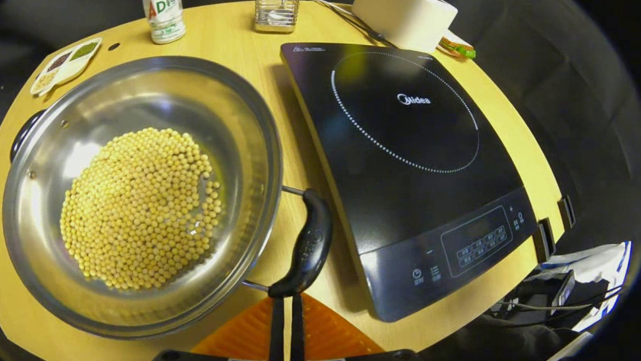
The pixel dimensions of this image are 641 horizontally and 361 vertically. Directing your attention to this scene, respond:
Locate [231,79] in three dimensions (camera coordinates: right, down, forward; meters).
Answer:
(-0.077, -0.103, 0.192)

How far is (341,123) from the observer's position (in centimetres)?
22.1

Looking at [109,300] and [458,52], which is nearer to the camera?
[109,300]

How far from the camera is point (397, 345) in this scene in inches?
7.42

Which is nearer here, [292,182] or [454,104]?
[292,182]

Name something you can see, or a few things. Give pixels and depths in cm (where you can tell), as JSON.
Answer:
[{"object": "wide steel pot", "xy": [250, 134], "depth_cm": 19.4}, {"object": "wire holder", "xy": [276, 7]}, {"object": "black induction cooktop", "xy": [410, 157], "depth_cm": 22.2}, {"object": "wooden table", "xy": [227, 43], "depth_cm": 33.9}, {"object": "divided snack dish", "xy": [65, 64]}, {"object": "white toaster", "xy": [404, 20], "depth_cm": 33.0}]

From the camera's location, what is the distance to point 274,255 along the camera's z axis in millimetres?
210

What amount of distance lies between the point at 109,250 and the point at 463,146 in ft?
1.29

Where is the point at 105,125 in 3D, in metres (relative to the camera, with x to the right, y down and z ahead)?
(-0.241, -0.074, 0.191)

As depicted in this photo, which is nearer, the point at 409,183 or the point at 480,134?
the point at 409,183

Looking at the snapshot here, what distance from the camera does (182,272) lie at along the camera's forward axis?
170 mm

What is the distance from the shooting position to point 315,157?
261 mm

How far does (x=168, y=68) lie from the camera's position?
19.0 centimetres

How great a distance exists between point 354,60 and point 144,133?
26.9cm

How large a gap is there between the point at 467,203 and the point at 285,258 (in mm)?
189

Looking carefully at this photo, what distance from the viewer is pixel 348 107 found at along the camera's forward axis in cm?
23.3

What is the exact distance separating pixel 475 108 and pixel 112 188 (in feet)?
1.54

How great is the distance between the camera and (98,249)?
5.99 inches
